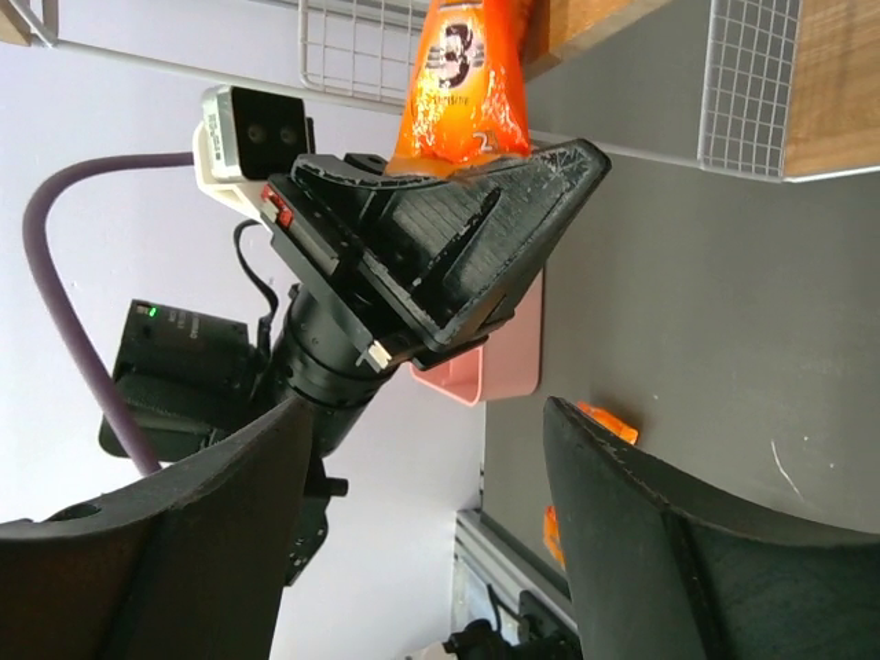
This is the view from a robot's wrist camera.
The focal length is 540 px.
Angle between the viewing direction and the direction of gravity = 67 deg
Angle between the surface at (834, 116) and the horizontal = 1 deg
